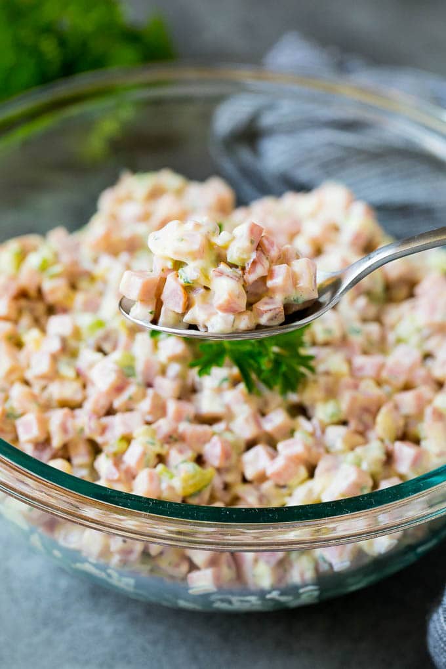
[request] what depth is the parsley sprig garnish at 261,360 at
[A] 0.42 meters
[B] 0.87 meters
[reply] A
